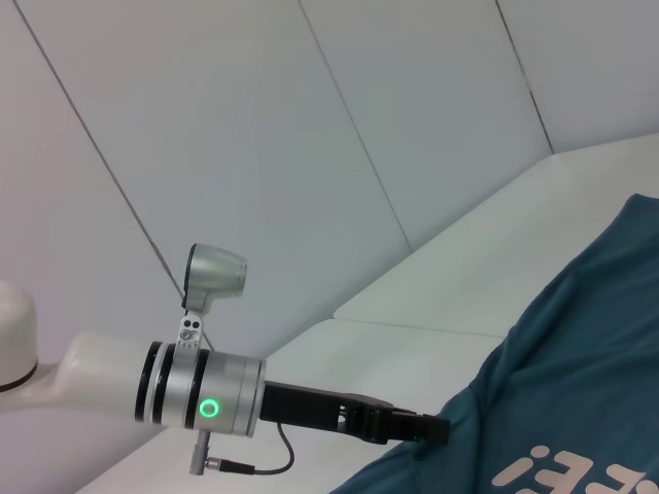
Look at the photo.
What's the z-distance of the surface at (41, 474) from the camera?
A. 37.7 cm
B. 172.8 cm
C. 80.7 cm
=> C. 80.7 cm
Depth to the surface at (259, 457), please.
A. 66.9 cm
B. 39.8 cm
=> A. 66.9 cm
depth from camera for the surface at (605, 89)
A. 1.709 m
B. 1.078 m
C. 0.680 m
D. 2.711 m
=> B. 1.078 m
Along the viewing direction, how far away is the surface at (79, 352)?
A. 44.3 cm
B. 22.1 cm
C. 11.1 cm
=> A. 44.3 cm
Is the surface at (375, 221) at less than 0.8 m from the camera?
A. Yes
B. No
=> B. No
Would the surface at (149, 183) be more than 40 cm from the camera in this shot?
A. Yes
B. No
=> A. Yes
